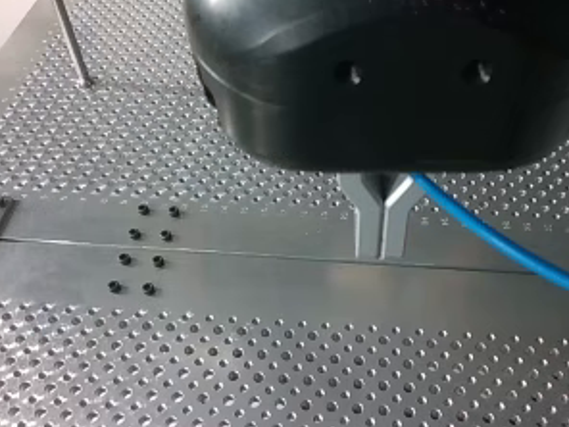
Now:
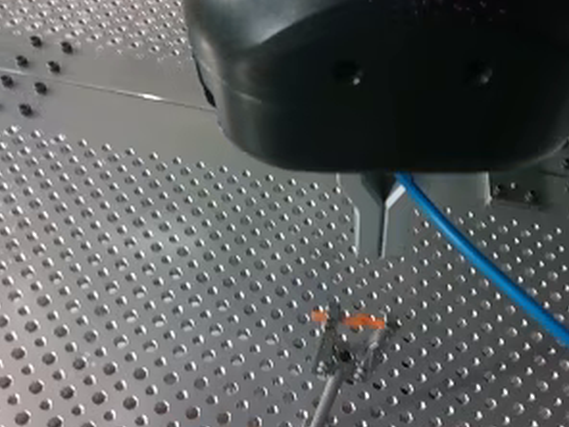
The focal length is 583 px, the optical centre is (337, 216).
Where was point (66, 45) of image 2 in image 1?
[174, 210]
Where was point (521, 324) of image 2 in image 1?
out of view
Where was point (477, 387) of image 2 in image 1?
out of view
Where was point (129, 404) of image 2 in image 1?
out of view
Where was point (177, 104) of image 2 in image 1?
[290, 259]
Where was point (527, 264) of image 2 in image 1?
out of view
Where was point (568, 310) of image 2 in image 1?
out of view
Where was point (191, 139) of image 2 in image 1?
[310, 297]
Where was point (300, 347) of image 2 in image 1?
out of view
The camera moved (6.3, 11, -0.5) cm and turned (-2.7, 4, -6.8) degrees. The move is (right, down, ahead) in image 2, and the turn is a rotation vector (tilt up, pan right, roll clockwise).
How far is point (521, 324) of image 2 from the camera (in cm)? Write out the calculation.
Match in image 1: out of view, so can't triangulate
Depth by eye ≈ 45.9 cm
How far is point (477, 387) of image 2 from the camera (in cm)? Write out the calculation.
Match in image 1: out of view, so can't triangulate
Depth by eye ≈ 42.2 cm
